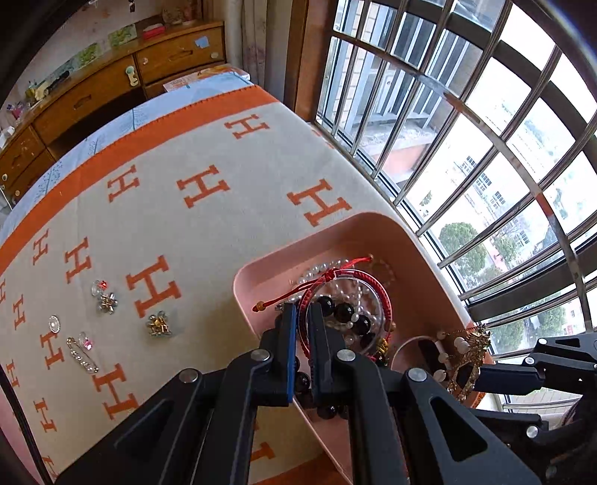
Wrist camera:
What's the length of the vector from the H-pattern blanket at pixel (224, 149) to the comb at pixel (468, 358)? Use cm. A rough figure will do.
The Euclidean distance from the H-pattern blanket at pixel (224, 149) to the comb at pixel (468, 358) measures 31cm.
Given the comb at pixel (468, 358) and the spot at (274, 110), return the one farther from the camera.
For the comb at pixel (468, 358) versus the spot at (274, 110), the deeper object is the spot at (274, 110).
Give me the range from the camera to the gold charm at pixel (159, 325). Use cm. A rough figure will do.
By my estimate, the gold charm at pixel (159, 325) is 15cm from the camera.
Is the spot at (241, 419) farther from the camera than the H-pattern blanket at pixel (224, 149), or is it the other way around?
As for the spot at (241, 419) and the H-pattern blanket at pixel (224, 149), the farther away is the H-pattern blanket at pixel (224, 149).
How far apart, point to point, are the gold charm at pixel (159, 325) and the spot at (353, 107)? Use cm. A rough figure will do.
The Euclidean distance from the gold charm at pixel (159, 325) to the spot at (353, 107) measures 88cm.
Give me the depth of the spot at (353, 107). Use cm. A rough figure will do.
Along the camera's viewing axis, the spot at (353, 107) is 71cm out.
